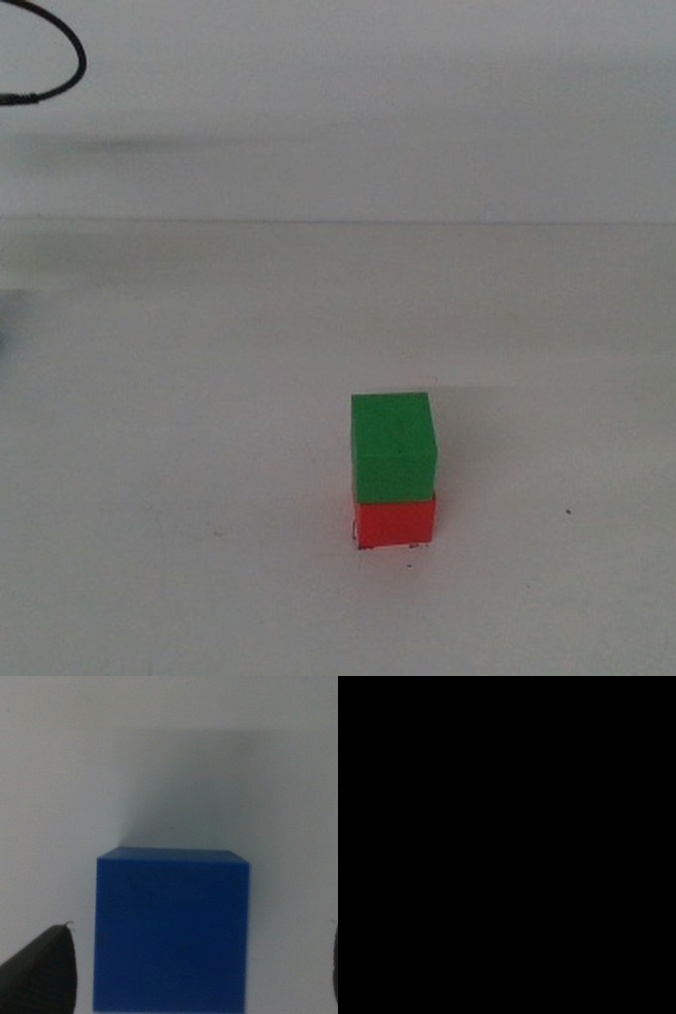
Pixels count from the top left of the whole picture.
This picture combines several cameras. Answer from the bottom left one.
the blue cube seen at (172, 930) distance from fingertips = 3.0 centimetres.
